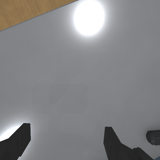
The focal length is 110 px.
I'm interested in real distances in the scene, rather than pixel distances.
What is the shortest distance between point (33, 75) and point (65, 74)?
0.145 ft

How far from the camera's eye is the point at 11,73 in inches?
5.85

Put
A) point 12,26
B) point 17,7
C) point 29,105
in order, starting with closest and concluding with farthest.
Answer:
point 12,26 → point 29,105 → point 17,7

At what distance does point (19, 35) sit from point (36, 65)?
0.138 ft

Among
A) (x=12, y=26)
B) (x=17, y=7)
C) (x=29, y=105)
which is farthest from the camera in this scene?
(x=17, y=7)

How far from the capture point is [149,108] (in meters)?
0.166

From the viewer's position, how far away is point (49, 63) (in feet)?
0.482

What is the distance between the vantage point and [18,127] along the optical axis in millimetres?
167

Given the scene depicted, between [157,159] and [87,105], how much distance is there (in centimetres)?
15.3

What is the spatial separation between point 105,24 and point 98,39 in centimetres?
2.0

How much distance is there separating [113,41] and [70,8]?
0.219ft

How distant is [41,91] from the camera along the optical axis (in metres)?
0.155

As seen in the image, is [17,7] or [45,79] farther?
[17,7]

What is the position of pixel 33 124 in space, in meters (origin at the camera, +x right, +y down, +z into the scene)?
(-0.070, 0.067, 0.167)

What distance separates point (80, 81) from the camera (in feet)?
0.505

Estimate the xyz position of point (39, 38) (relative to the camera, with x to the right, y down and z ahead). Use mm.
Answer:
(-51, -53, 140)

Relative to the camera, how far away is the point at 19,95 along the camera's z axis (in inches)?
6.13

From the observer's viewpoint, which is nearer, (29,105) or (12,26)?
(12,26)

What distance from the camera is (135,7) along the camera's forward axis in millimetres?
135

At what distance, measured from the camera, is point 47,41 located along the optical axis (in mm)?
141

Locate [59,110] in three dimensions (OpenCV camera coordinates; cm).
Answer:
(-3.0, 4.4, 16.3)

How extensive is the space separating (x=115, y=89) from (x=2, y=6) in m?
1.071

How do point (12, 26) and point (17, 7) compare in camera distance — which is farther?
point (17, 7)
